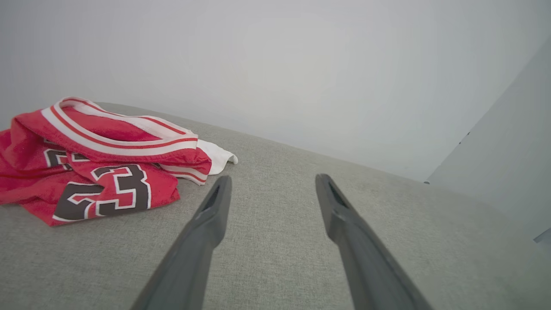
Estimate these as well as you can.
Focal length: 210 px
Order pixel (210, 136) and pixel (312, 287) by distance to the camera: which is closest?
pixel (312, 287)
Need depth of the garment located at (98, 159) from the camera. Give it in cm.
about 21.8 centimetres
Measure the straight-line distance from pixel (312, 287) to the garment located at (98, 159). Give it in cm.
about 25.9 centimetres
Where along the depth axis is pixel (455, 112), counting from the camera in cm?
about 60.4 centimetres
